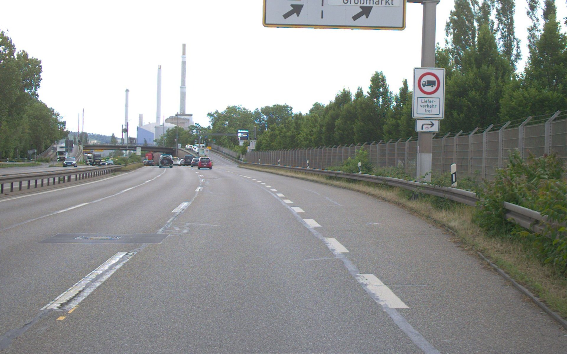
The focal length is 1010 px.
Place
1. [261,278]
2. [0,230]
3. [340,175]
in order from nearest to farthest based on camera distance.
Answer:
[261,278] < [0,230] < [340,175]

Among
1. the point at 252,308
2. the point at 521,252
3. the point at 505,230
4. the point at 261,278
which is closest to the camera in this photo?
the point at 252,308

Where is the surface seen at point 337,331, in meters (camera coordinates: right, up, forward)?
(0.48, -1.36, 8.79)

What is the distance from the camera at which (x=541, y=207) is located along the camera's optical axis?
45.5ft

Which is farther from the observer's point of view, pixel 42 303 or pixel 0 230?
pixel 0 230

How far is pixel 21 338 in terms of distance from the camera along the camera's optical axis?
27.6ft

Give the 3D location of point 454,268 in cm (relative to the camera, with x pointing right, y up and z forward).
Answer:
(235, -129, 1380)

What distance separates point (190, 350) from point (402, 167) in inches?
1323

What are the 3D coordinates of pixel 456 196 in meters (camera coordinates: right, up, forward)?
(4.38, -0.56, 25.27)

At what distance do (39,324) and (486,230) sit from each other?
11.2 m

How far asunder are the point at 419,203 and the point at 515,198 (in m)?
13.3

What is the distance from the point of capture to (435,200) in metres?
26.5

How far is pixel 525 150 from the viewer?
21.0 metres

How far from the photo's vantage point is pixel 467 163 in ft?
98.2

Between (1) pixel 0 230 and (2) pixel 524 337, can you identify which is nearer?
(2) pixel 524 337

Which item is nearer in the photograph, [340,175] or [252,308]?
[252,308]

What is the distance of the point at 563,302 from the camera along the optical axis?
31.5ft

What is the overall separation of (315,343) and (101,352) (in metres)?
1.71

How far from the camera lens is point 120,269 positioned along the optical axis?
45.1ft

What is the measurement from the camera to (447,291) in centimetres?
1146

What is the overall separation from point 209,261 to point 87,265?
176cm

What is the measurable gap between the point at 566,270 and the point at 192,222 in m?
12.8

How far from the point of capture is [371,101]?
2587 inches
